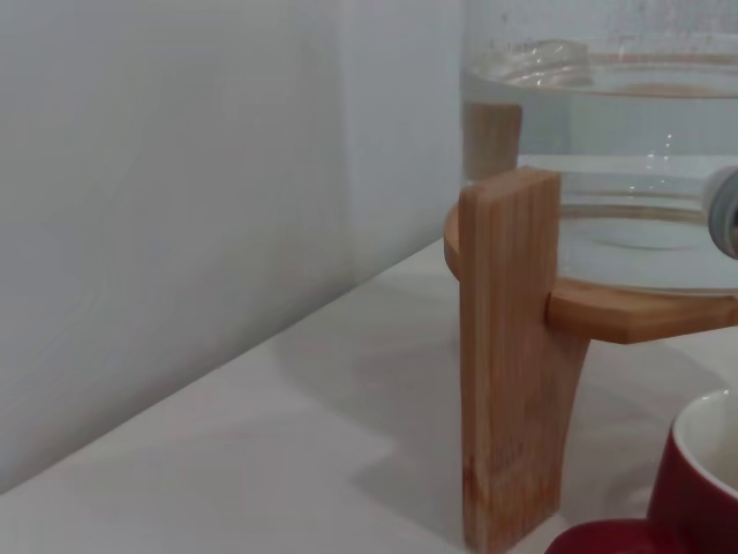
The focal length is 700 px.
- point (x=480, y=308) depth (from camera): 21.9 cm
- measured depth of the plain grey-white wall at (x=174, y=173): 34.4 cm
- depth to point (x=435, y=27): 48.4 cm
